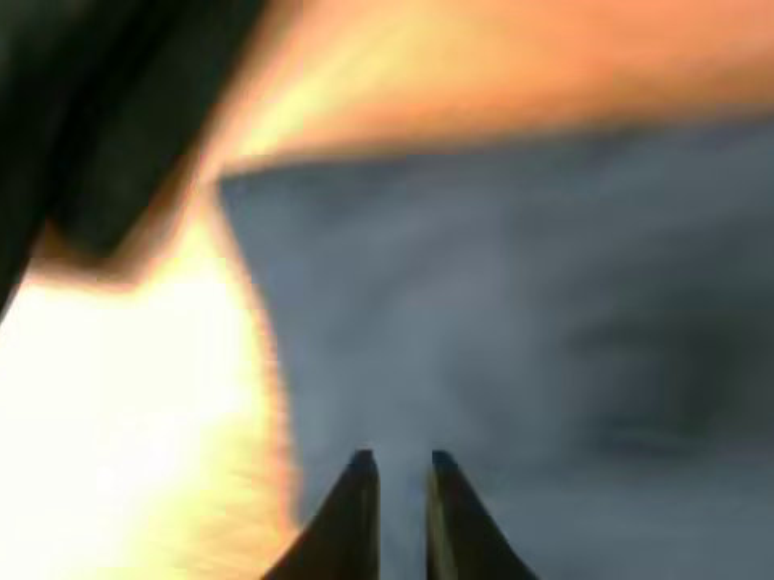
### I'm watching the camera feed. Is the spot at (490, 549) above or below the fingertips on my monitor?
below

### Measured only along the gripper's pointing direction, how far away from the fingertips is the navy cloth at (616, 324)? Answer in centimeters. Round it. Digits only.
7

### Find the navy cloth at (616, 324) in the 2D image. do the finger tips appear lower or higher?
lower

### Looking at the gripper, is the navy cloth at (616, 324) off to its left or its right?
right

